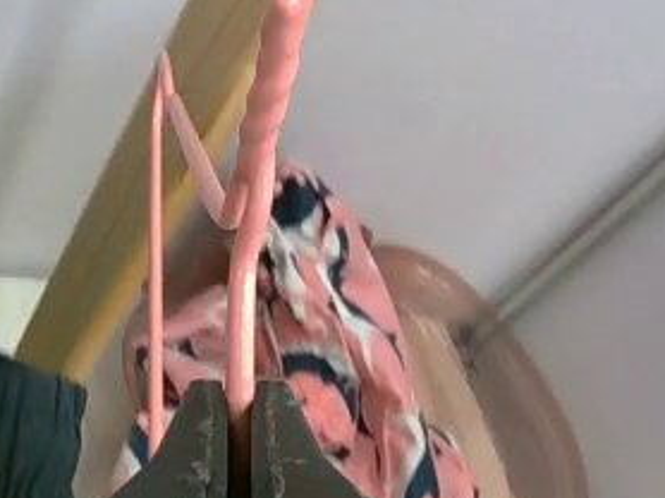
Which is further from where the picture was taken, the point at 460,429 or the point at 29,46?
the point at 460,429

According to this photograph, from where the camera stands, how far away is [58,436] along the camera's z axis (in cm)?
26.7

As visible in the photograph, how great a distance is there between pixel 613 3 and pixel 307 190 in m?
0.28

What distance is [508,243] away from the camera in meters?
1.02

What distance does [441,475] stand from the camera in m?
0.77

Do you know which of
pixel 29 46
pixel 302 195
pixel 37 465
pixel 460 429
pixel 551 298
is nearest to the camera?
pixel 37 465

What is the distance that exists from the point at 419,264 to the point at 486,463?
0.20 m

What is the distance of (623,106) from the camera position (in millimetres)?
873

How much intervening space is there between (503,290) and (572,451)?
0.26 m

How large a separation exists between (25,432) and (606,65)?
0.67 meters

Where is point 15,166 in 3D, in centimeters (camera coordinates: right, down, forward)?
(-24.5, -6.4, 69.9)

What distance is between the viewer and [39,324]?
1.702ft

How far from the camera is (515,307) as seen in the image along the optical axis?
108.5 cm

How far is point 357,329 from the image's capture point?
2.454 ft

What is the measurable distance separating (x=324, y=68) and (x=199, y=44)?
1.115 ft

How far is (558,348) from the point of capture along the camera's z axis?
1.04m

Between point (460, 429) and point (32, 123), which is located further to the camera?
point (460, 429)

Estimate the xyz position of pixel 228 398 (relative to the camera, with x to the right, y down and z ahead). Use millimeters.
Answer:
(-15, 21, 132)

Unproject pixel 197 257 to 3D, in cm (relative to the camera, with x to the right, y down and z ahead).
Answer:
(-12.0, 0.6, 80.0)

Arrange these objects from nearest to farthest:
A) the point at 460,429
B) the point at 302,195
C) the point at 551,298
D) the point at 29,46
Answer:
the point at 29,46
the point at 302,195
the point at 460,429
the point at 551,298

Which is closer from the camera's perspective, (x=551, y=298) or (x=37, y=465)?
(x=37, y=465)

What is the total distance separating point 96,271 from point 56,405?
8.06 inches

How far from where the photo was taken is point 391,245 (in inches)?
37.23
